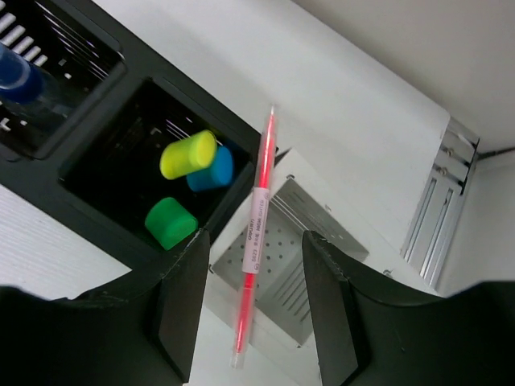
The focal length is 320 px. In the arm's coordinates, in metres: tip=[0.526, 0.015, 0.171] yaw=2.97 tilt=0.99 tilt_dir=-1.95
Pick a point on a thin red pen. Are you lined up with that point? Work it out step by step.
Thin red pen: at (257, 185)
Where the gripper would land if lowered straight down: (236, 233)
Gap right in the picture ~ 0.012 m
Gap up in the picture ~ 0.029 m
Picture right, in the arm's axes = (cos(yaw), sin(yaw)) = (cos(2.97), sin(2.97)) = (-0.985, 0.171)
Picture up, in the arm's axes = (-sin(yaw), cos(yaw)) = (-0.171, -0.985)
Move = gap right * picture right + gap up * picture up = 0.012 * (-0.985, 0.171) + 0.029 * (-0.171, -0.985) = (-0.017, -0.027) m
Target = tip + move = (0.526, 0.015) + (-0.017, -0.027) = (0.509, -0.012) m
Distance to move = sqrt((-0.017)**2 + (-0.027)**2) = 0.032 m
Lined up (within 0.02 m)? 0.032 >= 0.02, so no
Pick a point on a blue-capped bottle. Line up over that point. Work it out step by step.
Blue-capped bottle: at (20, 76)
Where the gripper would land if lowered straight down: (236, 233)
Gap right in the picture ~ -0.112 m
Gap up in the picture ~ 0.079 m
Picture right, in the arm's axes = (cos(yaw), sin(yaw)) = (cos(2.97), sin(2.97)) = (-0.985, 0.171)
Picture up, in the arm's axes = (-sin(yaw), cos(yaw)) = (-0.171, -0.985)
Move = gap right * picture right + gap up * picture up = -0.112 * (-0.985, 0.171) + 0.079 * (-0.171, -0.985) = (0.097, -0.097) m
Target = tip + move = (0.526, 0.015) + (0.097, -0.097) = (0.623, -0.082) m
Distance to move = sqrt(0.097**2 + (-0.097)**2) = 0.137 m
Already lined up (within 0.02 m)? 0.137 >= 0.02, so no
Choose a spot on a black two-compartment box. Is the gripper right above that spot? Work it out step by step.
Black two-compartment box: at (133, 74)
Where the gripper would land if lowered straight down: (236, 233)
Gap right in the picture ~ -0.060 m
Gap up in the picture ~ 0.088 m
Picture right, in the arm's axes = (cos(yaw), sin(yaw)) = (cos(2.97), sin(2.97)) = (-0.985, 0.171)
Picture up, in the arm's axes = (-sin(yaw), cos(yaw)) = (-0.171, -0.985)
Move = gap right * picture right + gap up * picture up = -0.060 * (-0.985, 0.171) + 0.088 * (-0.171, -0.985) = (0.044, -0.097) m
Target = tip + move = (0.526, 0.015) + (0.044, -0.097) = (0.570, -0.082) m
Distance to move = sqrt(0.044**2 + (-0.097)**2) = 0.107 m
Lined up (within 0.02 m)? 0.107 >= 0.02, so no
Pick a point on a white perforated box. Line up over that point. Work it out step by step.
White perforated box: at (338, 213)
Where the gripper would land if lowered straight down: (236, 233)
Gap right in the picture ~ 0.067 m
Gap up in the picture ~ 0.013 m
Picture right, in the arm's axes = (cos(yaw), sin(yaw)) = (cos(2.97), sin(2.97)) = (-0.985, 0.171)
Picture up, in the arm's axes = (-sin(yaw), cos(yaw)) = (-0.171, -0.985)
Move = gap right * picture right + gap up * picture up = 0.067 * (-0.985, 0.171) + 0.013 * (-0.171, -0.985) = (-0.068, -0.001) m
Target = tip + move = (0.526, 0.015) + (-0.068, -0.001) = (0.458, 0.014) m
Distance to move = sqrt((-0.068)**2 + (-0.001)**2) = 0.068 m
Already lined up (within 0.02 m)? 0.068 >= 0.02, so no
